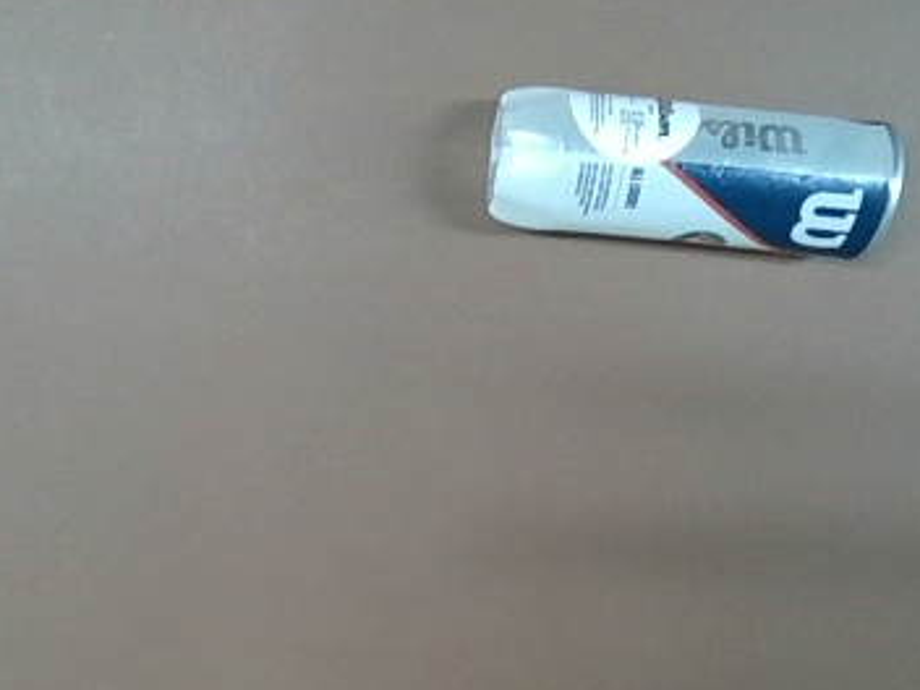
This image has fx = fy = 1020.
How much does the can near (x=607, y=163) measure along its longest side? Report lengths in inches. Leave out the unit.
8.4
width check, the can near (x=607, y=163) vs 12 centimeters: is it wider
No
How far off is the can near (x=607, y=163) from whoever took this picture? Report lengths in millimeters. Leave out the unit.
527
